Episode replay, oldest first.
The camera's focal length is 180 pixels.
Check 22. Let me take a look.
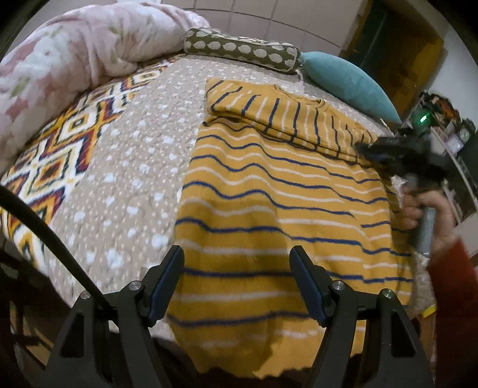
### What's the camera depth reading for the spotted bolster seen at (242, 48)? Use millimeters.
448

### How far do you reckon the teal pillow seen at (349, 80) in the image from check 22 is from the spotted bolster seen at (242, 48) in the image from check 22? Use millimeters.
370

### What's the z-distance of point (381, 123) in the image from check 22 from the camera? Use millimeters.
523

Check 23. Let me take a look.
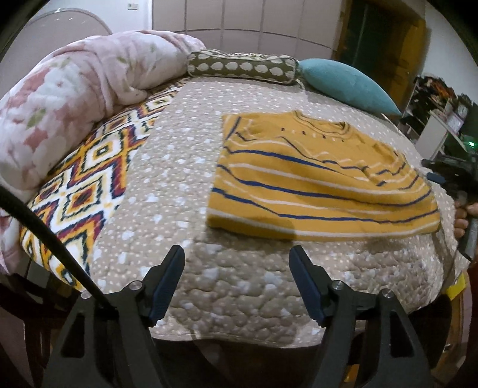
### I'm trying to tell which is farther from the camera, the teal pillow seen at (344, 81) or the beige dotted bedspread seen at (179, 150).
teal pillow

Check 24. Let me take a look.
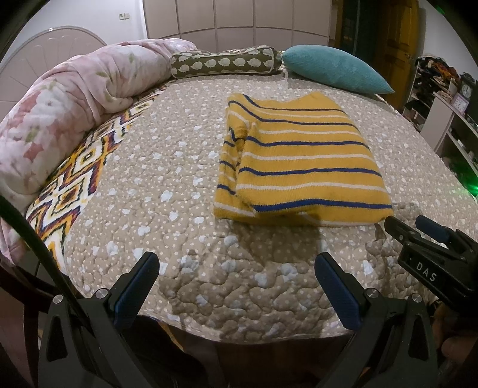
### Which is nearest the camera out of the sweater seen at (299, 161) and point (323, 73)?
sweater seen at (299, 161)

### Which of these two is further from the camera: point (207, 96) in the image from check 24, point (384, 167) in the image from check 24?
point (207, 96) in the image from check 24

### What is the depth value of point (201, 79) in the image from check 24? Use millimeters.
546

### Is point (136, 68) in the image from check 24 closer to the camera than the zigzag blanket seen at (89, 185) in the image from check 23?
No.

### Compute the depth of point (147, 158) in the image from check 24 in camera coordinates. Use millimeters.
274

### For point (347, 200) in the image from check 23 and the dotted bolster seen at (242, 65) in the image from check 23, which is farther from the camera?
dotted bolster seen at (242, 65) in the image from check 23

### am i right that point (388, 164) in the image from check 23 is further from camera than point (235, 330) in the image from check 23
Yes.

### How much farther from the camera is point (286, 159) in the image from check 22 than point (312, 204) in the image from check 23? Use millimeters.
39

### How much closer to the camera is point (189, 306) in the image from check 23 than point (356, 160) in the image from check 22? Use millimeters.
125

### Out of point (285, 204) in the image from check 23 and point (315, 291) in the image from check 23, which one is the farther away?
point (285, 204) in the image from check 23

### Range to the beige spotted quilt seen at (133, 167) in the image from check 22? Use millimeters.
192

